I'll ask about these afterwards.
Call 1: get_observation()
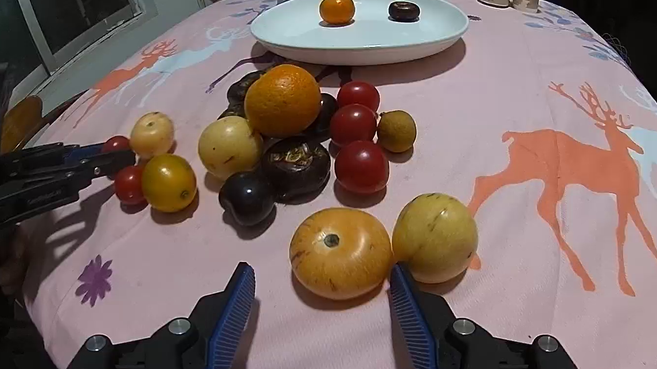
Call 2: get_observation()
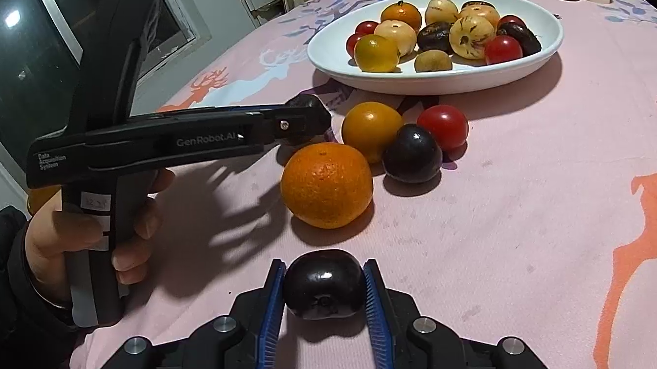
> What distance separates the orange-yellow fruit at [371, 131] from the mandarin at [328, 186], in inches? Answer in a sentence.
The distance is about 2.0 in.
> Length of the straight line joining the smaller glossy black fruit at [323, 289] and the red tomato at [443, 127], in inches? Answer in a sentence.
I'd say 4.4 in.
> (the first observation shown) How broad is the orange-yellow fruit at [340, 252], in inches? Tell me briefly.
About 1.7 in.
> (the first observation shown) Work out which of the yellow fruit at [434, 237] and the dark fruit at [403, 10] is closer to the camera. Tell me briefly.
Going with the yellow fruit.
